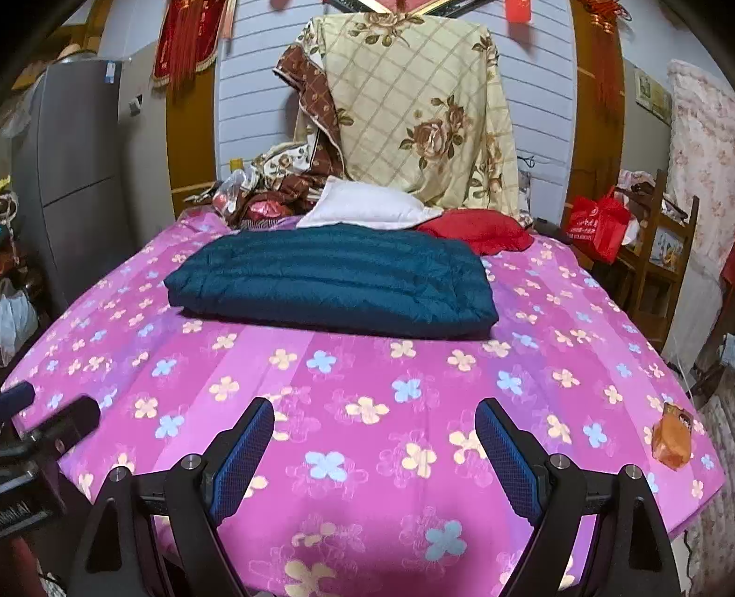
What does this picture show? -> Two black gripper fingers face a bed-like surface with a pink sheet, on which a dark teal padded item lies in front of white and red pillow-like items, with a draped cream cover behind.
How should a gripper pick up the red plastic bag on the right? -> Gently by its handles
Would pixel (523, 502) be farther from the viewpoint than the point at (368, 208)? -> no
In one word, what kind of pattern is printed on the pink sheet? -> Floral
